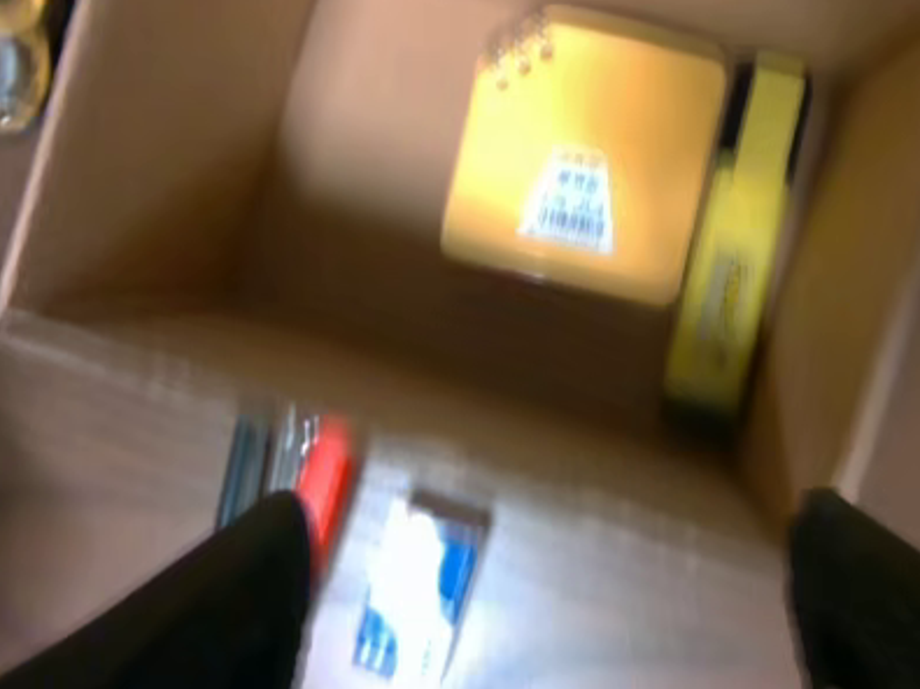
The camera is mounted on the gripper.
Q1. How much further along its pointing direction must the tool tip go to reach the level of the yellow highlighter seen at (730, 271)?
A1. 148 mm

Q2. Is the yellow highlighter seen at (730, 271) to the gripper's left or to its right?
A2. right

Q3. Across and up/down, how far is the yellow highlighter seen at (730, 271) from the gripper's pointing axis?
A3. 58 mm right and 29 mm down

